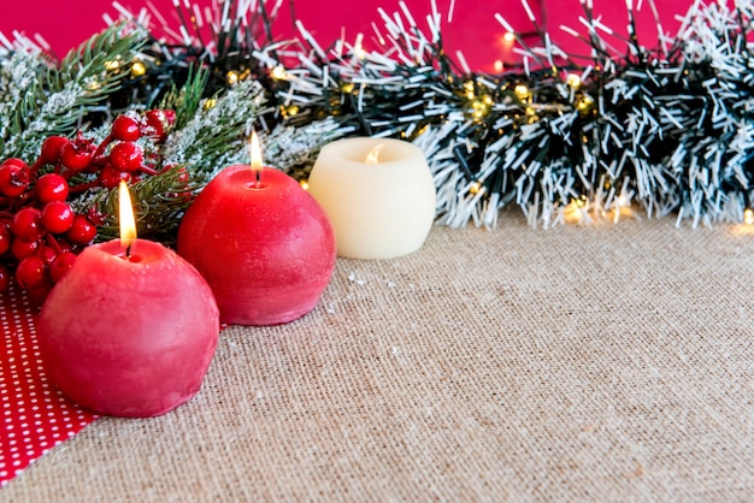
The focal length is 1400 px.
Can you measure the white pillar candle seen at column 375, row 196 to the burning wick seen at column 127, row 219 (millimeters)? approximately 166 mm
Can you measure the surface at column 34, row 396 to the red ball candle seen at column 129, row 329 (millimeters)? approximately 64 mm
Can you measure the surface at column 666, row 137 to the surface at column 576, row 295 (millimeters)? approximately 125 mm
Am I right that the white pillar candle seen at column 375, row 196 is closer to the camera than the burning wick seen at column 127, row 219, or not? no
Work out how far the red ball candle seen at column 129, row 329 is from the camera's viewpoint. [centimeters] approximately 53.3 cm
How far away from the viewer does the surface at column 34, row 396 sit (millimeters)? approximately 568 mm
